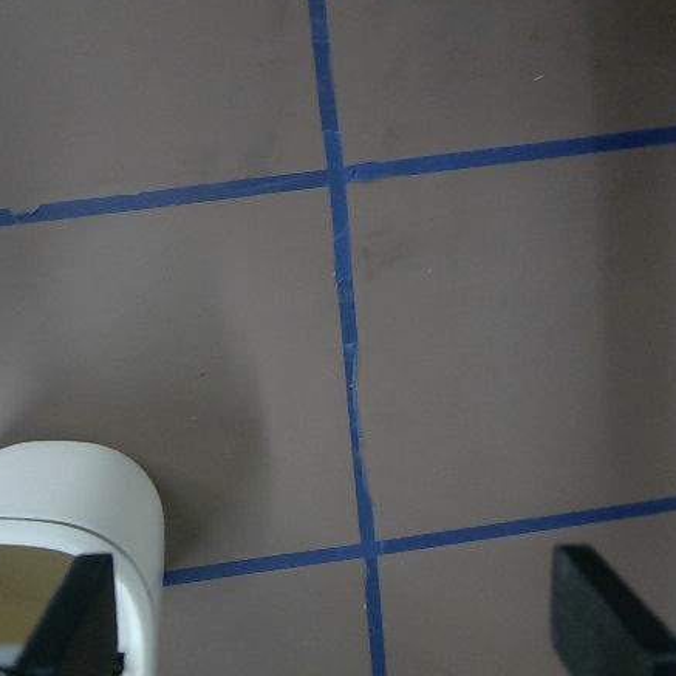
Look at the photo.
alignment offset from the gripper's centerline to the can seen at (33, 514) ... left 4.7 in, down 1.8 in
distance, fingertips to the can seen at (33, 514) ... 7.7 in
